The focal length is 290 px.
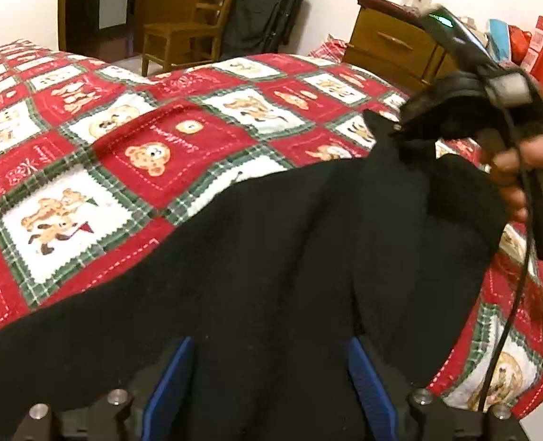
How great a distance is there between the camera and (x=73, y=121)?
0.232 meters

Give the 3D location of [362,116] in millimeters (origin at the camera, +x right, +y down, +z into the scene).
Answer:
(113, -134, 335)

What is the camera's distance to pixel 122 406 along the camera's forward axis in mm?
59

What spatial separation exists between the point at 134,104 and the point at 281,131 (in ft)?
0.486

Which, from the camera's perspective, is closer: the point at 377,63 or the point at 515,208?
the point at 515,208

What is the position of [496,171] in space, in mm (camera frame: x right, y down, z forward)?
(171, -45, 171)

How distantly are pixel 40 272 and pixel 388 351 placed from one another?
0.194 meters

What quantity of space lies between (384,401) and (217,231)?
0.110 m

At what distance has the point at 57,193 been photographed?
0.165 meters

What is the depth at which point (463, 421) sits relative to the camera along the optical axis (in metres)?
0.055

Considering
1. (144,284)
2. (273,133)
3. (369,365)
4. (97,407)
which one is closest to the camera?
(97,407)

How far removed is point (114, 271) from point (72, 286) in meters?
0.026

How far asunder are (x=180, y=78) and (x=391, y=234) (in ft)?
0.908

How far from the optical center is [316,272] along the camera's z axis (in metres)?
0.141

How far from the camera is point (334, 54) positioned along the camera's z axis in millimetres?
1135

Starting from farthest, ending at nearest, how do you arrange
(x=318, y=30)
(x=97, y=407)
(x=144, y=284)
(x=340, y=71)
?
1. (x=318, y=30)
2. (x=340, y=71)
3. (x=144, y=284)
4. (x=97, y=407)

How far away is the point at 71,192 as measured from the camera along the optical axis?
168 millimetres

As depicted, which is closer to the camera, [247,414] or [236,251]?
[247,414]

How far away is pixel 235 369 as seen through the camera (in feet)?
0.331

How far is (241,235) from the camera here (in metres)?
0.147

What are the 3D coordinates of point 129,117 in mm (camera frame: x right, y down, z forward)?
(-132, -102, 239)

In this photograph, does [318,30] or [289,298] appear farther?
[318,30]

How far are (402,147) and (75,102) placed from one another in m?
0.353
